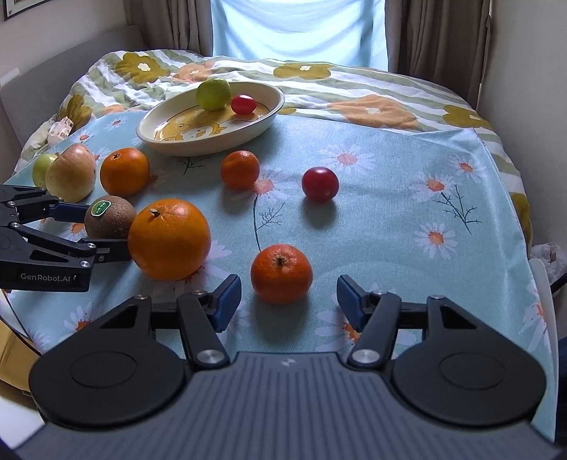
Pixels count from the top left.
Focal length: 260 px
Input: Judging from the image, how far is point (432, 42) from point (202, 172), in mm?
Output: About 1415 mm
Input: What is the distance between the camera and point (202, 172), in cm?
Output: About 26.6 cm
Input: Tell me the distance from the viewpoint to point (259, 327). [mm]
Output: About 153 mm
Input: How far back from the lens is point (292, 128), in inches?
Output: About 12.8 in
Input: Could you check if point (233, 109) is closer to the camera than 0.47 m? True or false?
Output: True
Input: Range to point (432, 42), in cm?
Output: About 99.3 cm
